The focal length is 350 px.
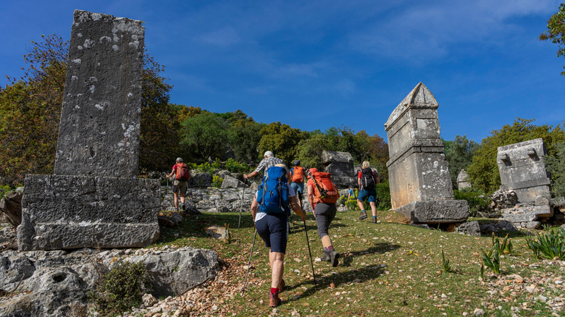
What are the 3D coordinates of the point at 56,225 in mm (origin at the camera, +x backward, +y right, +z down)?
(-5453, -3545, 1049)

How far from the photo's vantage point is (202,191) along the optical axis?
47.9 ft

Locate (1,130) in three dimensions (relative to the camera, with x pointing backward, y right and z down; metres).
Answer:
(-10.78, -8.71, -0.86)

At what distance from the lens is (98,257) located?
17.6 feet

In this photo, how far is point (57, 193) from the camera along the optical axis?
18.4 feet

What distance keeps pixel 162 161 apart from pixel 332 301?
10504mm

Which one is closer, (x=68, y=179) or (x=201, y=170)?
(x=68, y=179)

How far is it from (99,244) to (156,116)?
861cm

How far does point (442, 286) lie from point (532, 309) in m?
0.94

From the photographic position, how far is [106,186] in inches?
229

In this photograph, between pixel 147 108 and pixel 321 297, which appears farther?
pixel 147 108

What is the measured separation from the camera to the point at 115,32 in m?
6.56

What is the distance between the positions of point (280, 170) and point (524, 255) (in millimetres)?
3952

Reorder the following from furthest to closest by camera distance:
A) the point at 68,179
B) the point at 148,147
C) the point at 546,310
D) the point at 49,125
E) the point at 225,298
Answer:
the point at 148,147
the point at 49,125
the point at 68,179
the point at 225,298
the point at 546,310

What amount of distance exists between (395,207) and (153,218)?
7186 mm

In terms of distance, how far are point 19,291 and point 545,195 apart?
16588mm

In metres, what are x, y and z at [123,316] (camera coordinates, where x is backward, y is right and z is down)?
(-4.29, -1.96, 1.95)

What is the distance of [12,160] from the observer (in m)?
9.93

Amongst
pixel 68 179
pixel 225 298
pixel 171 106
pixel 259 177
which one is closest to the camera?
pixel 225 298

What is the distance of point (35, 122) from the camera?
419 inches

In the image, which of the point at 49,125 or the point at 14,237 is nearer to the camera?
the point at 14,237

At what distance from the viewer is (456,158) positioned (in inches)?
1459

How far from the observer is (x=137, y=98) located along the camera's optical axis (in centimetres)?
641
